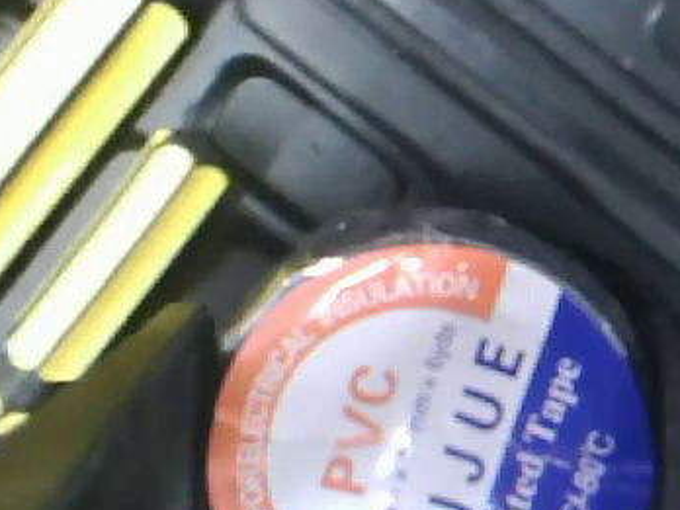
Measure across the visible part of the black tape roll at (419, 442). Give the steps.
Actual size ≈ 5.0 cm
Opposite edges: (210, 439), (653, 439)
Size in pixels = 653 - 210 = 443 px
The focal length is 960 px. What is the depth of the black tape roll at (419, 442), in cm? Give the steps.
Depth = focal length · actual size / size in pixels = 960 · 5.0 / 443 = 10.8 cm
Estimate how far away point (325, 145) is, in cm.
15.0
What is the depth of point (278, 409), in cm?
10.5
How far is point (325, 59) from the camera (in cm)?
13.5
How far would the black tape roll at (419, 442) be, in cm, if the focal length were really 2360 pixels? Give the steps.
Depth = focal length · actual size / size in pixels = 2360 · 5.0 / 443 = 26.6 cm
